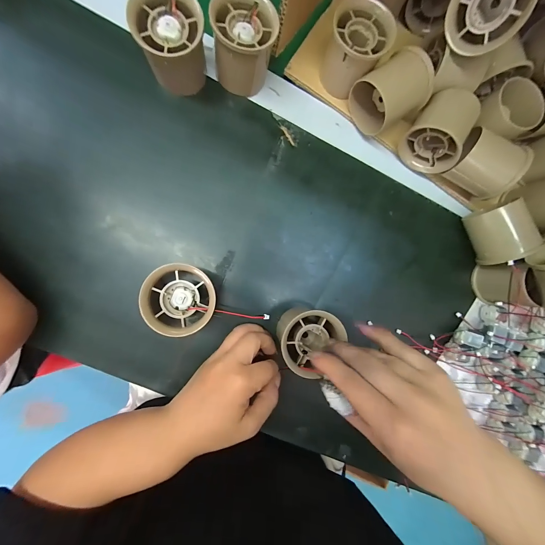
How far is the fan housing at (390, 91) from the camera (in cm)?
23.8
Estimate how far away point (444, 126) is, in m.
0.228
